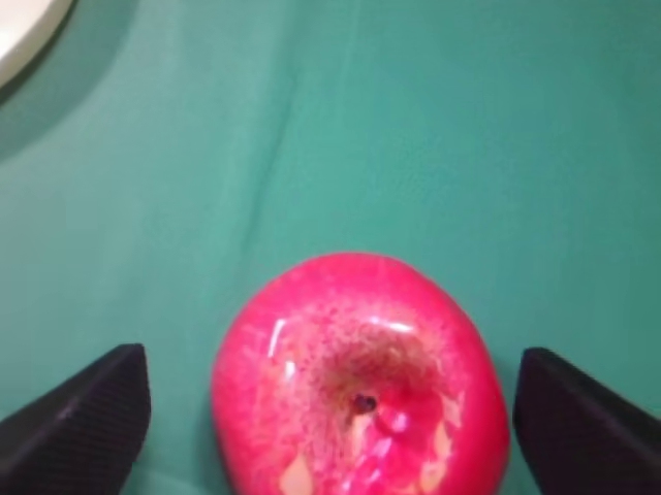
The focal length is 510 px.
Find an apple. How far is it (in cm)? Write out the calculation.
Position in the image: (354, 382)
Edges: (213, 373), (495, 373)
Apparent size = 495 - 213 = 282 px
Actual size ≈ 6.6 cm
Distance = focal length · actual size / apparent size = 510 · 6.6 / 282 = 11.9 cm
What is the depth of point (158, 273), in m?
0.191
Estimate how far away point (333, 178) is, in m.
0.197
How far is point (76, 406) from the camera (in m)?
0.098
